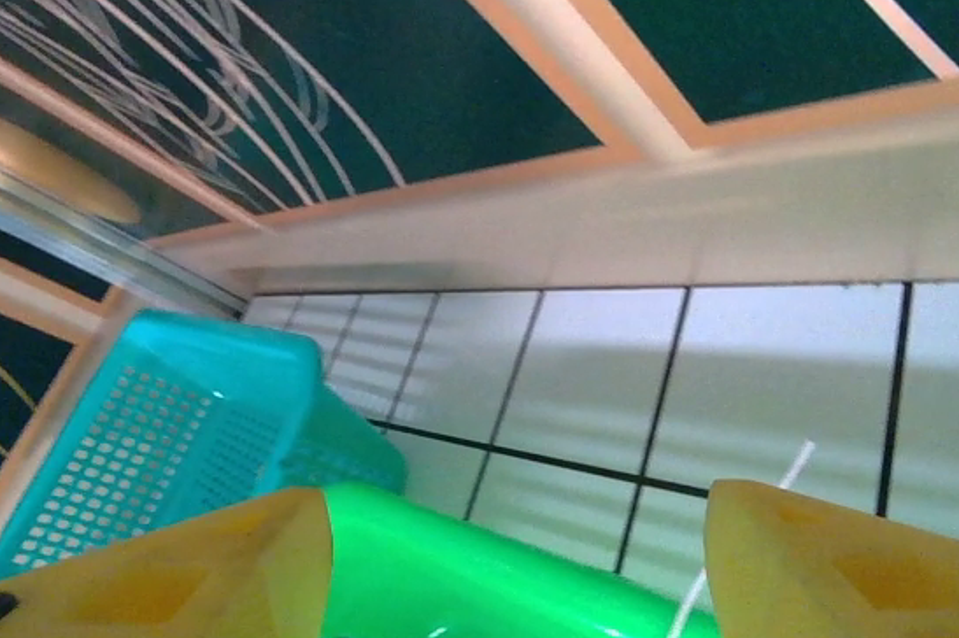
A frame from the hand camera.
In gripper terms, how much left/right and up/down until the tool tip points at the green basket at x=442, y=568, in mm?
Slide 22 millimeters to the left and 130 millimeters down.
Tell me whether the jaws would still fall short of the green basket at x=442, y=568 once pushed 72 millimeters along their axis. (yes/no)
Yes
